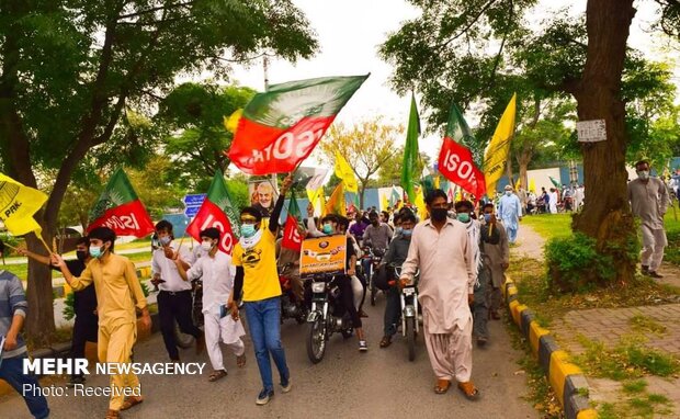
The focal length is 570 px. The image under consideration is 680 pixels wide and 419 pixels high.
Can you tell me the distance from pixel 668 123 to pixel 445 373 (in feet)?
94.5

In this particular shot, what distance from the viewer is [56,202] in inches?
302

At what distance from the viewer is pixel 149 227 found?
689 centimetres

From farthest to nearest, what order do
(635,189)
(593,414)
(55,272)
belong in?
1. (55,272)
2. (635,189)
3. (593,414)

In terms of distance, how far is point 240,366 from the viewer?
6.42 metres

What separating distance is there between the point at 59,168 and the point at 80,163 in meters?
0.92

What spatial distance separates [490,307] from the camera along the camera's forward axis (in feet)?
26.0

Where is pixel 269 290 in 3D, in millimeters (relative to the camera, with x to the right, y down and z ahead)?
(-638, 727, 5141)

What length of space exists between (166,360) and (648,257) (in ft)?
23.8

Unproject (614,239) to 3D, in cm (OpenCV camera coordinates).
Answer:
(359, 39, 745)

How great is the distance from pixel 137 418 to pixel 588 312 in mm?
5034

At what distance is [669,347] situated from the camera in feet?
16.5

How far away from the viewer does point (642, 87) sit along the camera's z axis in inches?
333

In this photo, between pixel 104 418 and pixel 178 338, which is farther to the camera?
pixel 178 338

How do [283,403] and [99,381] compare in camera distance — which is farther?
[99,381]

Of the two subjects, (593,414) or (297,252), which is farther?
(297,252)

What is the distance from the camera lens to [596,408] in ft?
12.6

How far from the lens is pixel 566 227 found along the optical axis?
19.6 m

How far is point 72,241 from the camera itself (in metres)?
8.53

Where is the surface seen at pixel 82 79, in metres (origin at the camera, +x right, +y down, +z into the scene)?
(-3.31, -1.67, 7.34)

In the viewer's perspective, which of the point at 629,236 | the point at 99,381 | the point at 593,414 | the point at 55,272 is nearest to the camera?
the point at 593,414

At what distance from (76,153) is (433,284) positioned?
17.7 feet

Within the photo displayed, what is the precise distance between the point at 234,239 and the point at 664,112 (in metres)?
26.7
